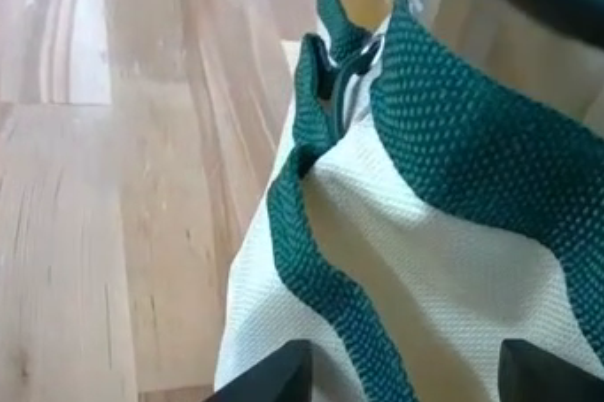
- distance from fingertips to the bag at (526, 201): 1.6 inches
